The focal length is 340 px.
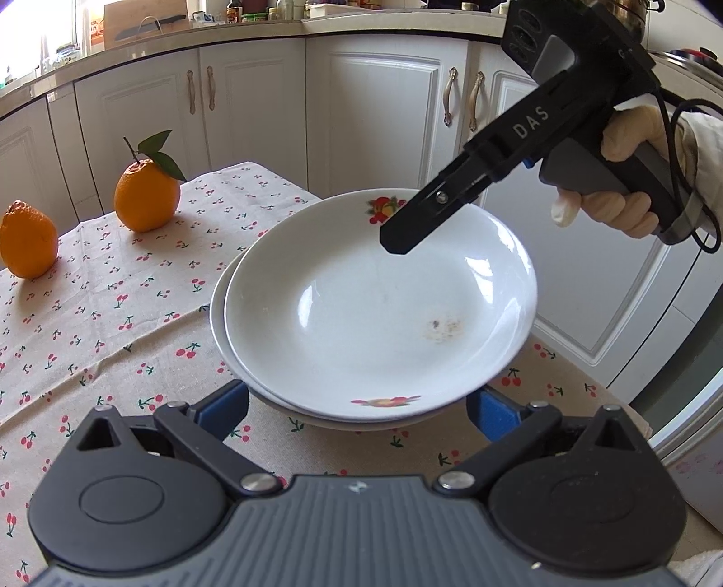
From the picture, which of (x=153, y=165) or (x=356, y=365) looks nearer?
(x=356, y=365)

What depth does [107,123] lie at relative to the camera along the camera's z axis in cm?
64.1

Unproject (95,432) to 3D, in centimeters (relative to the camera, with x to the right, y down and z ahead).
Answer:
(-7.3, 3.6, 6.7)

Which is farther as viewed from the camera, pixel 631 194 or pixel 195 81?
pixel 195 81

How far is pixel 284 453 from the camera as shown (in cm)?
16.3

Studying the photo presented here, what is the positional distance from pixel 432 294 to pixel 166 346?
184mm

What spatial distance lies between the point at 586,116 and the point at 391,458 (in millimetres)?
214

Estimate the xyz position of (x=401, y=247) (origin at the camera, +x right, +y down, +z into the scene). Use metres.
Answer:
(0.021, -0.027, 0.159)

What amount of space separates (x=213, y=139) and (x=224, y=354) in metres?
1.019

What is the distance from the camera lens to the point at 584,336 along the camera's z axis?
2.177 ft

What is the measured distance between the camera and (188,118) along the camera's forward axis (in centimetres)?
81.2

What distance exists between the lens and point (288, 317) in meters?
0.187

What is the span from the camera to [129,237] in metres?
0.320

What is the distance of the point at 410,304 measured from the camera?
0.192 meters

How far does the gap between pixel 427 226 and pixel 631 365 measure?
29.77 inches

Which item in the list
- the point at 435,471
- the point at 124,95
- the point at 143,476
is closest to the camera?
the point at 143,476

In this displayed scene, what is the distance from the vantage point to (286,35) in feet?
2.604

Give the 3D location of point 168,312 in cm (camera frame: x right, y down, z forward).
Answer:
(-14.9, 0.7, 23.5)

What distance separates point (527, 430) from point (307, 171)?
4.286ft

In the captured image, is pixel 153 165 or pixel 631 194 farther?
pixel 153 165

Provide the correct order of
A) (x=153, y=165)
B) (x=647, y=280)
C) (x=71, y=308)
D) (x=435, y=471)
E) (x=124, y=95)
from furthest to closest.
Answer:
1. (x=124, y=95)
2. (x=647, y=280)
3. (x=153, y=165)
4. (x=71, y=308)
5. (x=435, y=471)

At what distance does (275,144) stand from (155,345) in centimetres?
105.3

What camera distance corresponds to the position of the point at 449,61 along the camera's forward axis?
0.585 meters
